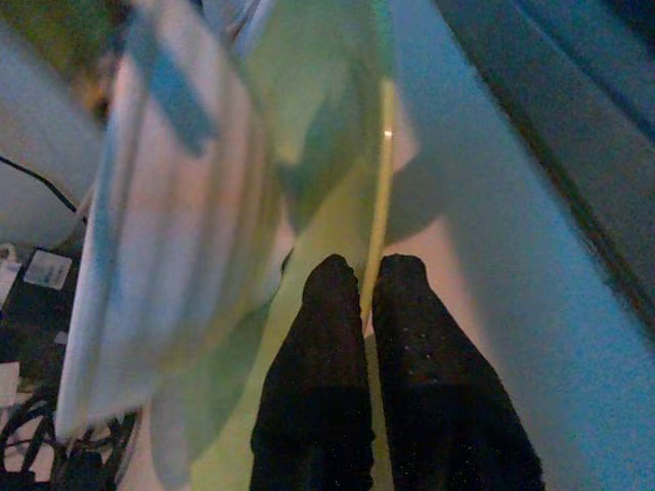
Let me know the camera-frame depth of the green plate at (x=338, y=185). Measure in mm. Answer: 152 mm
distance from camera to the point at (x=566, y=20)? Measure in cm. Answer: 10.8 cm
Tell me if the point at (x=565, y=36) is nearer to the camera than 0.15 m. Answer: Yes
